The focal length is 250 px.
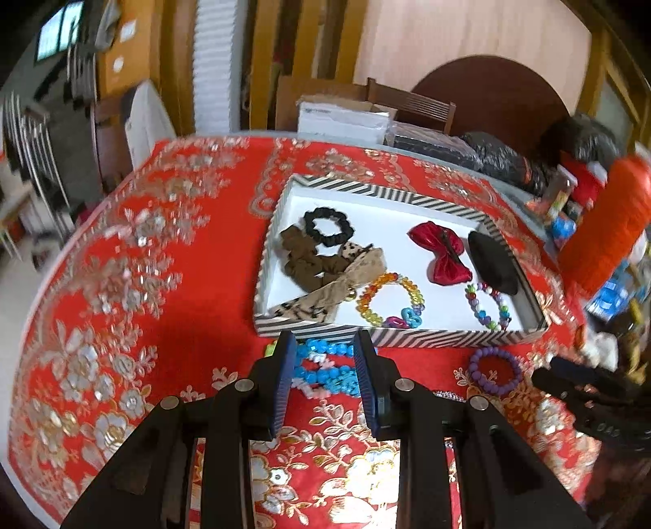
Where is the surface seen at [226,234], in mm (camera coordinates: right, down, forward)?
(-120, -47, 284)

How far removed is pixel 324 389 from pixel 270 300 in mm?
96

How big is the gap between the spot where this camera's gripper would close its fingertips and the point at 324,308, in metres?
0.08

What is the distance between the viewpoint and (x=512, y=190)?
2.035 ft

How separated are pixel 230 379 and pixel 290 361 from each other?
0.10 meters

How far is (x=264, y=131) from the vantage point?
548 mm

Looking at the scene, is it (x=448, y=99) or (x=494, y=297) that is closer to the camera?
(x=494, y=297)

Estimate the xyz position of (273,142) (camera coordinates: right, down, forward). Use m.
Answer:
(-0.115, -0.285, 0.484)

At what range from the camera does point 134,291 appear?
0.21m

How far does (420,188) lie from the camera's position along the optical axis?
0.44m

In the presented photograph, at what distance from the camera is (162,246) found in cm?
25.7

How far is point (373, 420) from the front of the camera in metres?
0.07

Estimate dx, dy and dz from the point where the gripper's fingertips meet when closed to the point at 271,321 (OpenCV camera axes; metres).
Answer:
(-0.040, 0.000, 0.049)

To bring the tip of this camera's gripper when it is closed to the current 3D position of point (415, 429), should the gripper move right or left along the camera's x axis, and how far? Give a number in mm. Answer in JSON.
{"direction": "right", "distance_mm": 25}

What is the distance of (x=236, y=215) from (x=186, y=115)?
97.9 centimetres

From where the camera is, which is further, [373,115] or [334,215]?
[373,115]

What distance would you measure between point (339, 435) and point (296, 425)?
0.108 feet

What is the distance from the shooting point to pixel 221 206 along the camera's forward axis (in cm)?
32.2

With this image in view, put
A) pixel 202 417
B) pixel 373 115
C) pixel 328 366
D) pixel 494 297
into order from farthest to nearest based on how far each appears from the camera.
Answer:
pixel 373 115 > pixel 494 297 > pixel 328 366 > pixel 202 417

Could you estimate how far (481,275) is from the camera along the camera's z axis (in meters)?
0.29

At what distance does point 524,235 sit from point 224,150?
2.195ft

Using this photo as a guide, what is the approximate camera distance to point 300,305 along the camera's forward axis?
0.20m

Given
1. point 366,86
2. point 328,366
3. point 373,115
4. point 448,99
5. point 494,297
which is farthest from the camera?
point 448,99

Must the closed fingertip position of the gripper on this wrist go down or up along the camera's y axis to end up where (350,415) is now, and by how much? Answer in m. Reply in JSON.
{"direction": "down", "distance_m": 0.075}

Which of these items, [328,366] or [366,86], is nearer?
[328,366]

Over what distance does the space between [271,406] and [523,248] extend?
52.1 cm

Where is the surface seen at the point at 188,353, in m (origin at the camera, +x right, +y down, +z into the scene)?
(-0.117, 0.068, 0.182)
